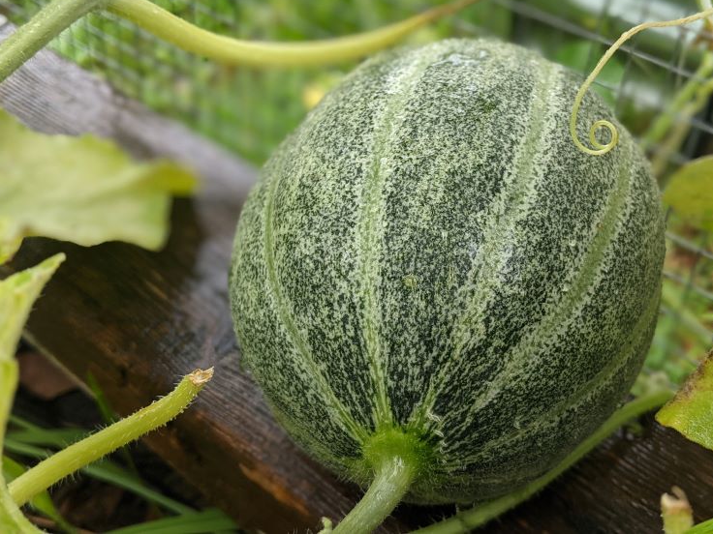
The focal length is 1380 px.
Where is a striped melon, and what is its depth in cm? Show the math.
Pixel: (448, 272)
Edge pixels: (366, 481), (513, 47)
Apparent span = sqrt((513 - 366)^2 + (481 - 47)^2) = 458 px
Actual span: about 13.5 cm
Depth = focal length * actual span / apparent span = 1380 * 13.5 / 458 = 40.7 cm
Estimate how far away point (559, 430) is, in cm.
41.1
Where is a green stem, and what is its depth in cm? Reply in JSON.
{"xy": [272, 49], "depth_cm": 50.2}
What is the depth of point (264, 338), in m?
0.417
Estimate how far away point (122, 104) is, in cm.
58.2
